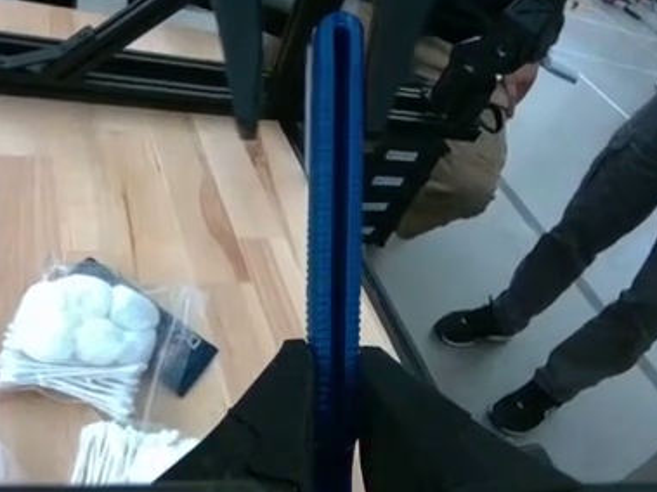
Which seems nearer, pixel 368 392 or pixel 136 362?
pixel 368 392

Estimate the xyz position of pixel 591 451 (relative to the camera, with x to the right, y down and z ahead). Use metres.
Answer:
(0.738, 0.580, 1.617)

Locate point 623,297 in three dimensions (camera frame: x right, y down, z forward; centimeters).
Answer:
(69.9, 12.4, 139.4)

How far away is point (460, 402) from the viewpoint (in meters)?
1.542

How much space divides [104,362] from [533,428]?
1.522 m

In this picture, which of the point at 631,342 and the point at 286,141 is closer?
the point at 286,141

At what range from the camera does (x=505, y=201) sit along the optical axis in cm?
243.9

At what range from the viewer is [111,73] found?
522mm

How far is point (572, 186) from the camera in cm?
276.5

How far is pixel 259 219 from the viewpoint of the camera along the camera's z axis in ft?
1.577

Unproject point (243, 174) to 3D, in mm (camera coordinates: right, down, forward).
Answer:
(-79, -66, 516)

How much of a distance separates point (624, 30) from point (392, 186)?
512.2 centimetres

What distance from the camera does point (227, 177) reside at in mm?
504

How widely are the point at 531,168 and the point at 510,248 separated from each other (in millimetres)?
723

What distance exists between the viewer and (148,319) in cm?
32.7

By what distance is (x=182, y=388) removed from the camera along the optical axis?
33.6 centimetres

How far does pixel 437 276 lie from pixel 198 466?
6.148 feet

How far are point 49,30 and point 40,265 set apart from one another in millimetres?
318

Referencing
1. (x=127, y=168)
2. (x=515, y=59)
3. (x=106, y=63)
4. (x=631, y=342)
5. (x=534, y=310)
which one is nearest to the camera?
(x=127, y=168)

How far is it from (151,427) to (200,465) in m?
0.278

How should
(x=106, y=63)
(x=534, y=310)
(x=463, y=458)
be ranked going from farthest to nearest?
(x=534, y=310)
(x=106, y=63)
(x=463, y=458)

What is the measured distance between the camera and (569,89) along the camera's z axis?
3763 millimetres

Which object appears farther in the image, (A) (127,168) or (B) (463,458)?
(A) (127,168)
